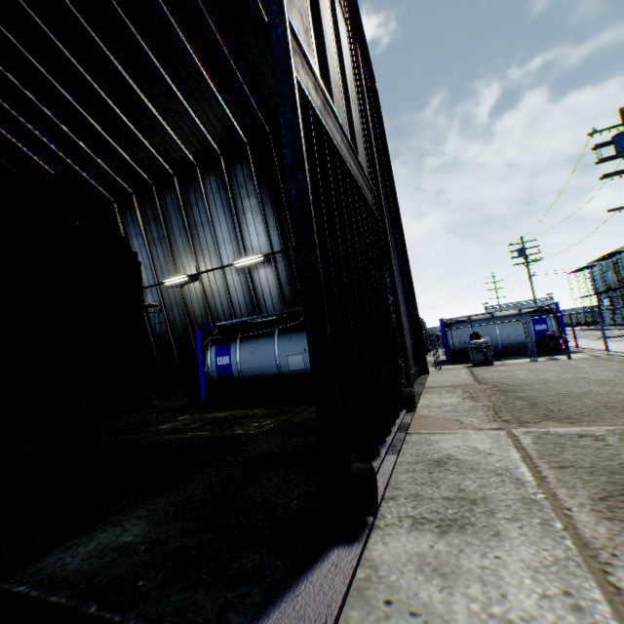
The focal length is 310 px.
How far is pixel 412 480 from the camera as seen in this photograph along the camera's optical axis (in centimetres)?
343

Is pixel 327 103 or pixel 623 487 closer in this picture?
pixel 623 487

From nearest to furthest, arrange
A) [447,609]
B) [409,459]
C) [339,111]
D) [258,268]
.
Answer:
1. [447,609]
2. [409,459]
3. [339,111]
4. [258,268]

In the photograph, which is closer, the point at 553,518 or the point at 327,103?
the point at 553,518

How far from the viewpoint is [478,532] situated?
2410 mm

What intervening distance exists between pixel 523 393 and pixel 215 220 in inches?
544

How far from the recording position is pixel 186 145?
14.1 meters

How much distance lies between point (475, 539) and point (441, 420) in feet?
11.3

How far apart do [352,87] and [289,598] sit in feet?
28.8

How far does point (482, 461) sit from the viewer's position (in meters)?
3.68

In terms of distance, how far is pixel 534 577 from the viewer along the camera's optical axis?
1923 mm

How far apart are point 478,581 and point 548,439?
2.98 meters

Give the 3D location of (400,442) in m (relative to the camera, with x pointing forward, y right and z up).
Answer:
(4.58, 1.29, -1.91)

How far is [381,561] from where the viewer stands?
2.24 meters

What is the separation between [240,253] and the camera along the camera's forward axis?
14.9 meters

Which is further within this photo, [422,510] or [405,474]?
[405,474]

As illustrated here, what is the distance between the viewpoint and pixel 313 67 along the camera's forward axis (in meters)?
3.95

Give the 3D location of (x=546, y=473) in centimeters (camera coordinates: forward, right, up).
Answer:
(320, 241, -166)

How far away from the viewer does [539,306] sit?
66.5 feet

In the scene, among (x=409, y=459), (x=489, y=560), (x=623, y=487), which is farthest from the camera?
(x=409, y=459)

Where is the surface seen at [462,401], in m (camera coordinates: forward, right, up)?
(6.91, 3.33, -1.97)

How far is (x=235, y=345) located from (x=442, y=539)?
985cm

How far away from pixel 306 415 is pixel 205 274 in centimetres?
1077
